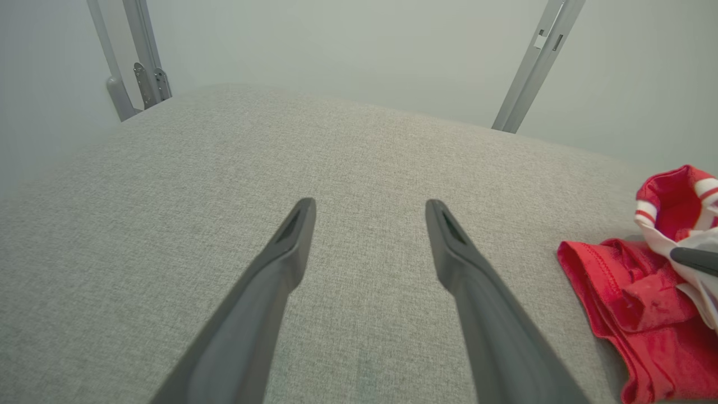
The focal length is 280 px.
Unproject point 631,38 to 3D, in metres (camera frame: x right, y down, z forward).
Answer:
(0.602, -0.338, 0.572)

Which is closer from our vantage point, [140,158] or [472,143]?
[140,158]

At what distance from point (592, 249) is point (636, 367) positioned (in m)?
0.08

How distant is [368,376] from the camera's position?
153mm

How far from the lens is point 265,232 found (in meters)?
0.21

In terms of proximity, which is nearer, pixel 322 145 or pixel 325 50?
pixel 322 145

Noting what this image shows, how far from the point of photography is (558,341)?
17.6 centimetres

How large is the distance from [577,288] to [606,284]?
0.02 metres

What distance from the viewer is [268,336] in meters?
0.07

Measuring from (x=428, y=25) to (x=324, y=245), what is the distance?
62.4 cm

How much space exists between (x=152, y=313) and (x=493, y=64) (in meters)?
0.77

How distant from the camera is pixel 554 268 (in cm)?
21.9

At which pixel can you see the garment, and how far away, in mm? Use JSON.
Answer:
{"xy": [639, 303], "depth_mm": 160}

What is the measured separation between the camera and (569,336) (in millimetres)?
180

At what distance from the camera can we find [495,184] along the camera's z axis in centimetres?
29.7

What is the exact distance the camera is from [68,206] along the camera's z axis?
0.21 meters

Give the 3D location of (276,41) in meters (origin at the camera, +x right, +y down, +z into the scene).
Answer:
(-0.218, -0.390, 0.701)

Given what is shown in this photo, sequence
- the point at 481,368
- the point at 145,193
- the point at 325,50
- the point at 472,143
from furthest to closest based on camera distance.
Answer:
the point at 325,50 > the point at 472,143 > the point at 145,193 > the point at 481,368
